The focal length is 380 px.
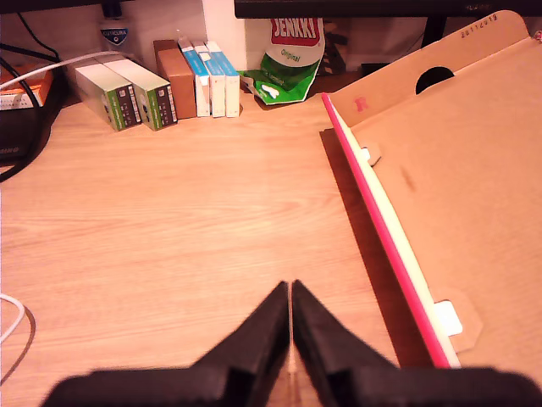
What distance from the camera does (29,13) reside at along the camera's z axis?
491 mm

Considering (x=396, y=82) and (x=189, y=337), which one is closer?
(x=189, y=337)

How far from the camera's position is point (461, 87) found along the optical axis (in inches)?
14.55

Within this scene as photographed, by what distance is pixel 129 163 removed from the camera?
0.40 metres

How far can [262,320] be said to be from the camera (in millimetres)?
100

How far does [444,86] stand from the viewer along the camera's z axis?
0.39 metres

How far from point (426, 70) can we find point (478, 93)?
61 millimetres

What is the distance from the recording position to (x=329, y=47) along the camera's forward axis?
0.58 m

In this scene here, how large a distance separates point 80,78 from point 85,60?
39 millimetres

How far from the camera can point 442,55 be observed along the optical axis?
38.4cm

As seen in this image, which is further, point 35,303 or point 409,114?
point 409,114

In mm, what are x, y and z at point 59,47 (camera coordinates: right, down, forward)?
(-301, -223, 525)

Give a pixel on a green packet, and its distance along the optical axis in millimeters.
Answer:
(284, 59), 554 millimeters

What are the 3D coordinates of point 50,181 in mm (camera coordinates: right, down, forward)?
(-221, -28, 371)

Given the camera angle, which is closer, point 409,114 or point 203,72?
point 409,114

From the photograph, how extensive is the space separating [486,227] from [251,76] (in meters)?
0.39

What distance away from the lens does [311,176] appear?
380 millimetres

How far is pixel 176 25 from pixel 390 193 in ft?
1.34
